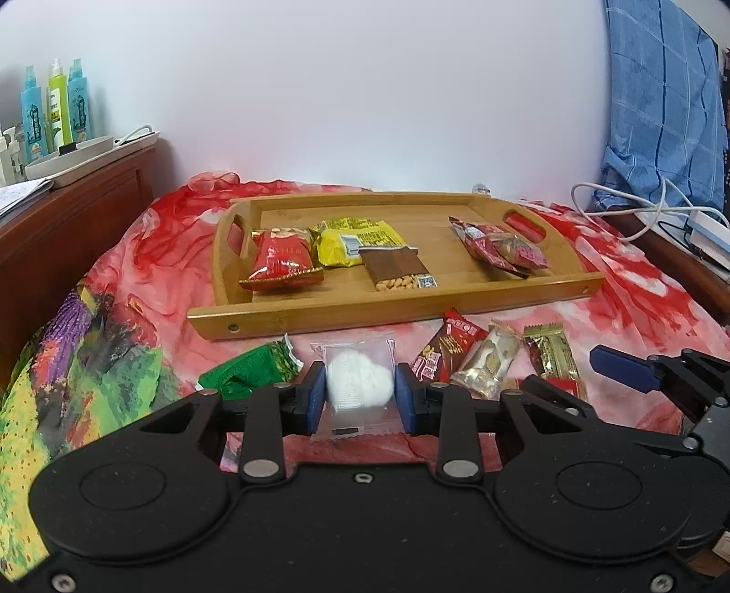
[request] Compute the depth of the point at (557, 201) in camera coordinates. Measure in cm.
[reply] 67.5 centimetres
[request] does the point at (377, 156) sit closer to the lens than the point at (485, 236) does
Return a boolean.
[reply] false
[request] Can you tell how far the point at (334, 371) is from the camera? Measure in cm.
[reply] 13.8 centimetres
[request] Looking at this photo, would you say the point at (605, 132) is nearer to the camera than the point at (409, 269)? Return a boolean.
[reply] false
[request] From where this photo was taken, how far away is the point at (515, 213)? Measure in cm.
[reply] 41.4 centimetres
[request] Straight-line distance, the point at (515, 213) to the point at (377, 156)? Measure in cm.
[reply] 31.0 centimetres
